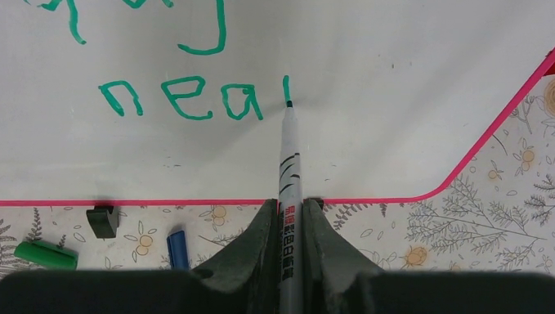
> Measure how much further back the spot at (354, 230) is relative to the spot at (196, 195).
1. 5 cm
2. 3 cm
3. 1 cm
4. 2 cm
1.
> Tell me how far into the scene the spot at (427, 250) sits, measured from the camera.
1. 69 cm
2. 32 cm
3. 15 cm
2.
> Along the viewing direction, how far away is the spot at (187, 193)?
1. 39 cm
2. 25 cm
2.
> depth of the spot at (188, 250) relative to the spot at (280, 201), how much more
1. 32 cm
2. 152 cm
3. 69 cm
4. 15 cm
4.
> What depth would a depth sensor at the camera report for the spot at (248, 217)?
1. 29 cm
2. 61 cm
1.
